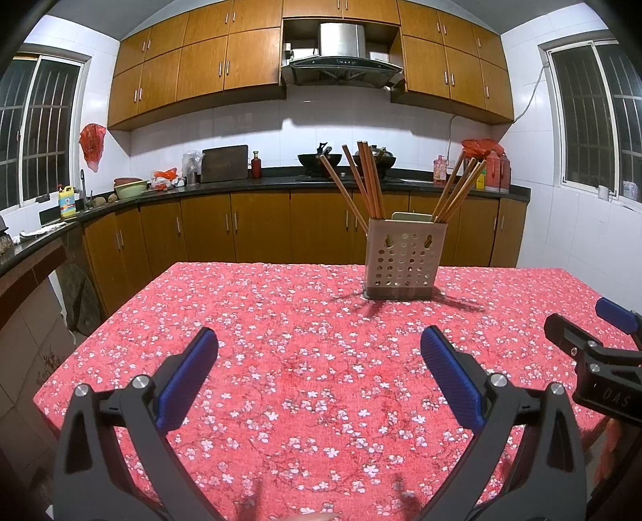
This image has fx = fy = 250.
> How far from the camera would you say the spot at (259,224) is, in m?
1.52 m
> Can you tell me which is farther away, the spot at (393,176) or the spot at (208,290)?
The spot at (393,176)
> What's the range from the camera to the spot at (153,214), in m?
1.45 m
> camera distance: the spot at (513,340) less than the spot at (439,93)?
Yes
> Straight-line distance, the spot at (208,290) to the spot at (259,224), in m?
1.12 m
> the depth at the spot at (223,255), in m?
1.59 m
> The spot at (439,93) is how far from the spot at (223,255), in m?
2.00 m
